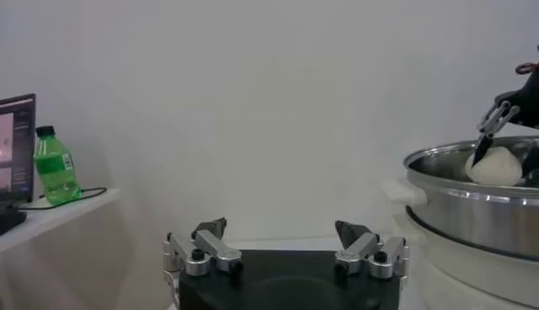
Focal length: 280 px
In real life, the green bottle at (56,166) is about 0.174 metres long.
